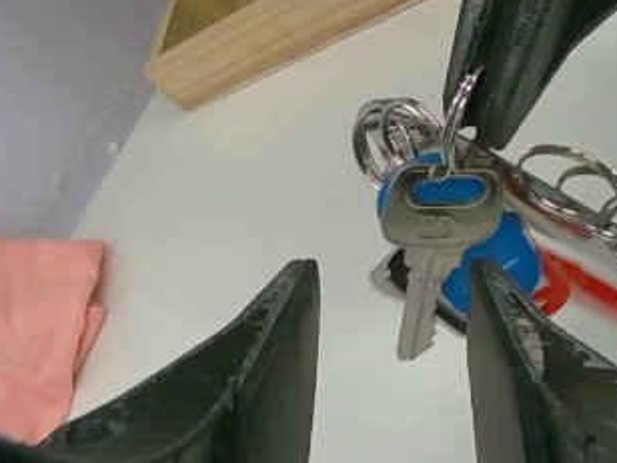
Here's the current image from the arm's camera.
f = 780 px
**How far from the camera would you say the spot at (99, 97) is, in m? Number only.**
0.706

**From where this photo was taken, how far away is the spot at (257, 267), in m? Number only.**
0.485

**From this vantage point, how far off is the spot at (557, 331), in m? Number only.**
0.102

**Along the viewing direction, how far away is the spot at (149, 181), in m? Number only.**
0.629

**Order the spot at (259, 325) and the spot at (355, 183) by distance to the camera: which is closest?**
spot at (259, 325)

